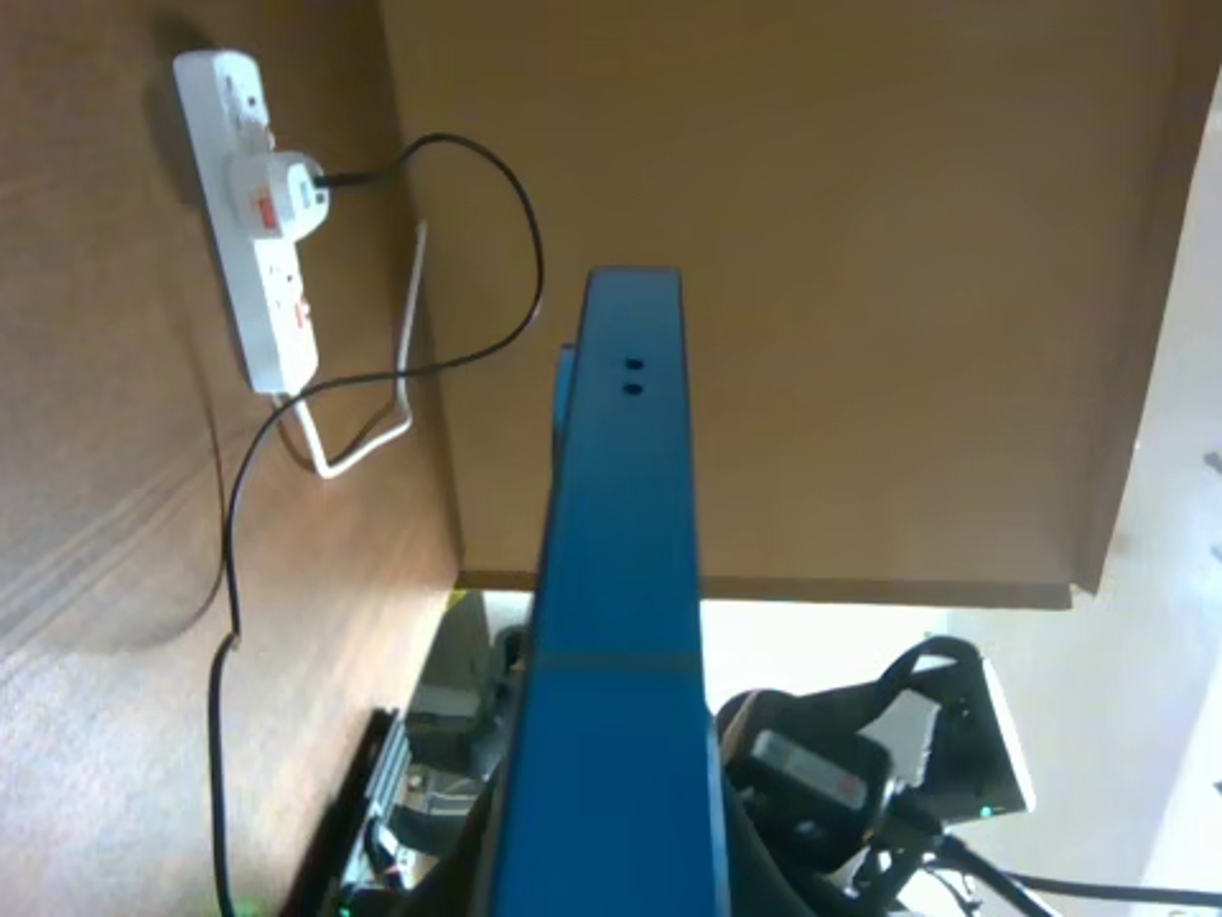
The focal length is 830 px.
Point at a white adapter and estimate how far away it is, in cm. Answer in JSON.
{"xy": [263, 199], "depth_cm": 47.6}
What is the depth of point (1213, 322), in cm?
203.0
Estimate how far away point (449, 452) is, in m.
1.008
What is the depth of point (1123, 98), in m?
0.784
